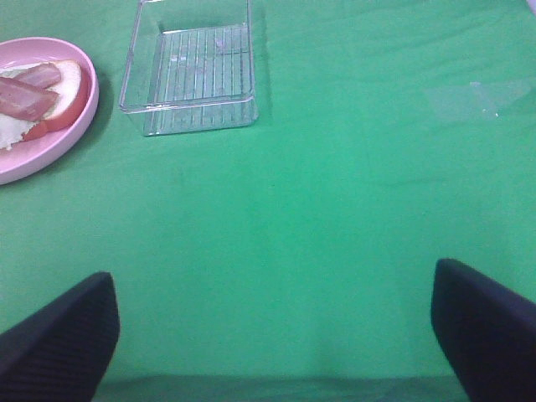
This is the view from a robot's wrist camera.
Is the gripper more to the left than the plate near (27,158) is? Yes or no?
No
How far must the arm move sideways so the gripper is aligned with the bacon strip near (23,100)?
Left by 246 mm
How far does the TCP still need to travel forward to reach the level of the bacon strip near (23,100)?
Approx. 344 mm
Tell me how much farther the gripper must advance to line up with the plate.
Approx. 311 mm
